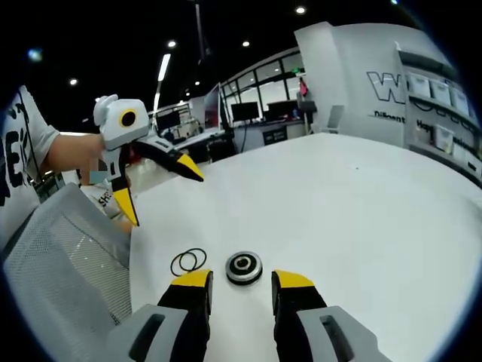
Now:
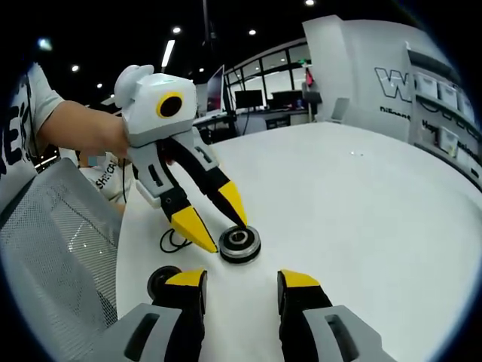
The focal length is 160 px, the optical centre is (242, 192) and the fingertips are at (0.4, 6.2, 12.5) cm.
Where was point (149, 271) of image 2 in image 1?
[161, 290]
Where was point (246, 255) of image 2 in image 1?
[249, 279]
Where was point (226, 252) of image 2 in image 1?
[232, 276]
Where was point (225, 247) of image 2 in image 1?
[231, 272]
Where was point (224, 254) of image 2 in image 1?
[230, 277]
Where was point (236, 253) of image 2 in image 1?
[240, 277]
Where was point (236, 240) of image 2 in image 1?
[241, 265]
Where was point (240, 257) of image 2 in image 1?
[244, 280]
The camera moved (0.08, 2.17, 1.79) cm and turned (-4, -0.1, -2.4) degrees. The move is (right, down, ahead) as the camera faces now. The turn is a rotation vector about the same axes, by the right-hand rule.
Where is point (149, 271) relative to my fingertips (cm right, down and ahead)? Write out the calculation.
Same point in image 1: (161, 290)
Lens distortion: too large to triangulate
Depth by eye ≈ 14.6 cm
Right of the camera ≈ -10.7 cm
Down from the camera ≈ 9.0 cm
Offset = (right, down, depth) - fingertips = (-10.7, 9.0, 14.6) - (0.4, 6.2, 12.5) = (-11.1, 2.8, 2.1) cm
Between the fingers? no
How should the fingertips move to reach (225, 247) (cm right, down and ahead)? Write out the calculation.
Same point in image 1: (231, 272)
Lens distortion: too large to triangulate
Depth by eye ≈ 14.9 cm
Right of the camera ≈ -1.7 cm
Down from the camera ≈ 5.4 cm
Offset = (right, down, depth) - fingertips = (-1.7, 5.4, 14.9) - (0.4, 6.2, 12.5) = (-2.1, -0.8, 2.4) cm
Between the fingers? no
